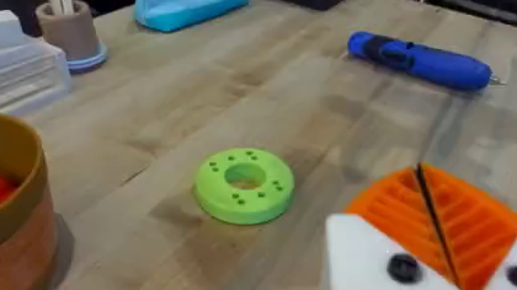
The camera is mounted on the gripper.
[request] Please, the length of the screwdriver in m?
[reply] 0.203 m
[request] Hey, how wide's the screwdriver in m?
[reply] 0.047 m
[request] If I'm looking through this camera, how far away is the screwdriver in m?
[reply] 0.616 m
